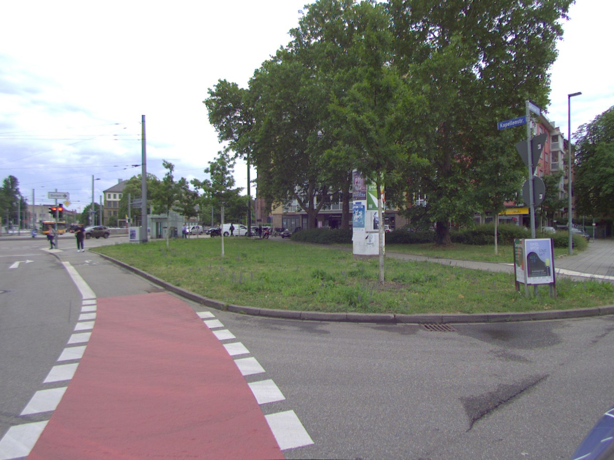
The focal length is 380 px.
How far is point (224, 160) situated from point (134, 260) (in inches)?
221

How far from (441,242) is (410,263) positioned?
13.1 metres

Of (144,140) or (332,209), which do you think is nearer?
(144,140)

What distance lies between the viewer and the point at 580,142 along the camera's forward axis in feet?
164

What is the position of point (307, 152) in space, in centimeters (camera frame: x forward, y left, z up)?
(2456, -5, 484)

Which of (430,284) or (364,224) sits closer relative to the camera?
(430,284)

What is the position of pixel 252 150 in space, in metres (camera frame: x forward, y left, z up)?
(36.92, 5.31, 7.43)

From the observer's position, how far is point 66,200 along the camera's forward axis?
98.1 ft

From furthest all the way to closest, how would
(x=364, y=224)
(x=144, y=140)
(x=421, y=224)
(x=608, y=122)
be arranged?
(x=608, y=122) → (x=144, y=140) → (x=421, y=224) → (x=364, y=224)

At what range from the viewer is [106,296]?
8467 millimetres

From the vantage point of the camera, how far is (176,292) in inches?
354

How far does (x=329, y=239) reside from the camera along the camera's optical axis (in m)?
31.6

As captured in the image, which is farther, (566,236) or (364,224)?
(566,236)

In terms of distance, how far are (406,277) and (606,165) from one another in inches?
1775

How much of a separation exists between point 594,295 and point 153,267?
41.3 feet

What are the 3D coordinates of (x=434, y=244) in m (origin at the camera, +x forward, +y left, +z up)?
(23.30, -7.82, -0.87)

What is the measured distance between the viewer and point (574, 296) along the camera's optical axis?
753 cm

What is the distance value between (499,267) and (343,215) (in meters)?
20.3

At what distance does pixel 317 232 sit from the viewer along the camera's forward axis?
34495 mm

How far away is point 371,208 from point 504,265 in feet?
17.4

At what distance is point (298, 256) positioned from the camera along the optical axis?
19221mm

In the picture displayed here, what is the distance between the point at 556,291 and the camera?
747 cm

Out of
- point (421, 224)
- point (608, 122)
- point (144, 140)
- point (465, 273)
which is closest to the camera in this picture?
point (465, 273)
